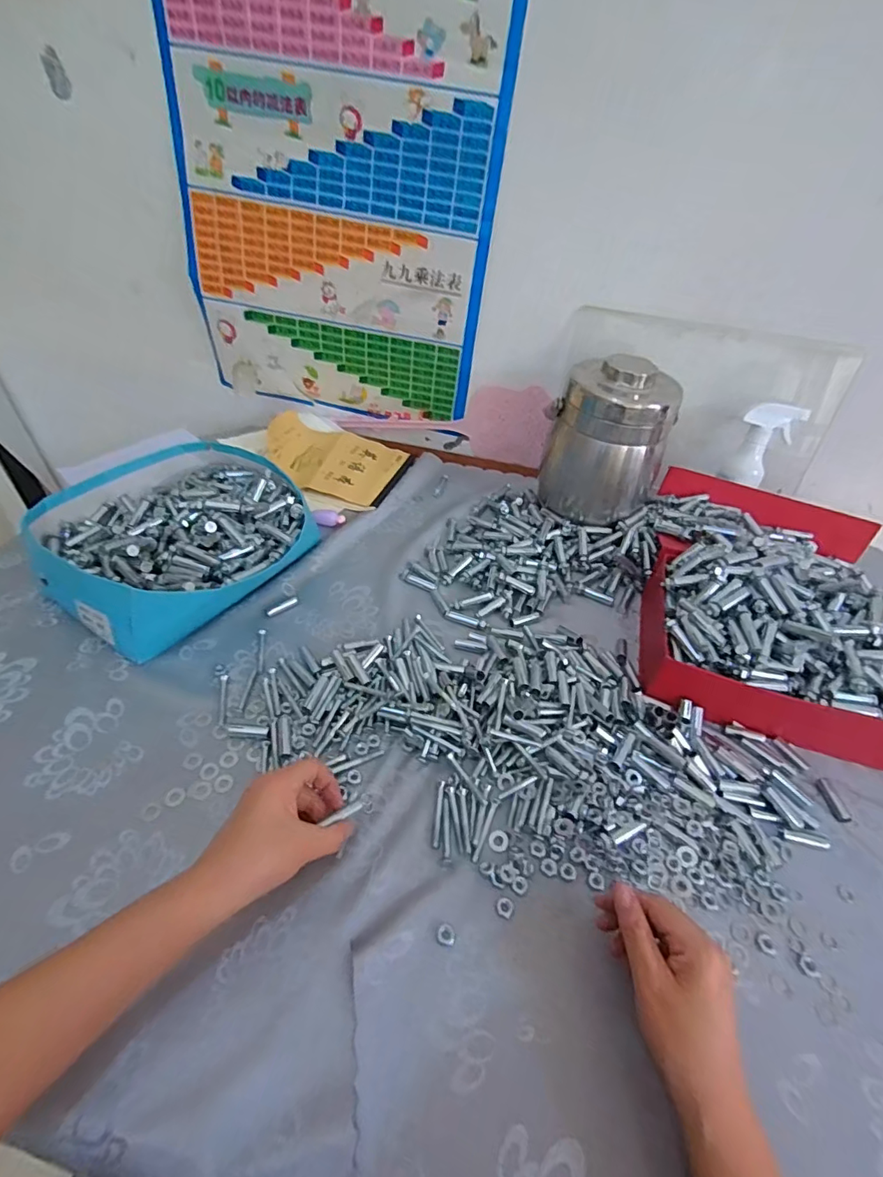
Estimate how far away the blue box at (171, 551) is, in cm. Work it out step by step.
Edge pixels: (58, 607), (272, 464)
Real size ≈ 31.7 cm
Apparent size = √((272 − 58)² + (607 − 464)²) = 257 px
Focal length ≈ 510 px
Distance = focal length × real size / apparent size = 510 × 31.7 / 257 = 62.9 cm
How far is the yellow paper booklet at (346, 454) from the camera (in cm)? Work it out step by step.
Edge pixels: (266, 431), (396, 478)
Real size ≈ 23.0 cm
Apparent size = √((396 − 266)² + (478 − 431)²) = 138 px
Distance = focal length × real size / apparent size = 510 × 23.0 / 138 = 85.0 cm
